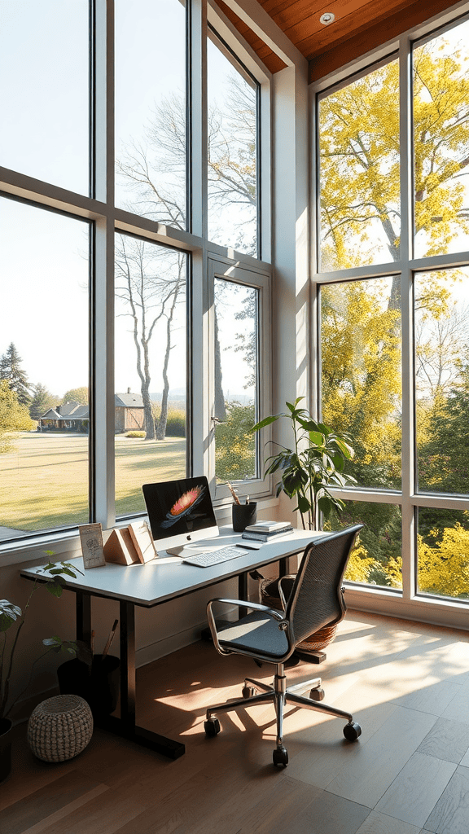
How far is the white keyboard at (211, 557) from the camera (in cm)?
290.8
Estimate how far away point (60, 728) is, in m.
2.303
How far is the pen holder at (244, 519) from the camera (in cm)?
350.8
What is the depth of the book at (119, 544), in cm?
278.7
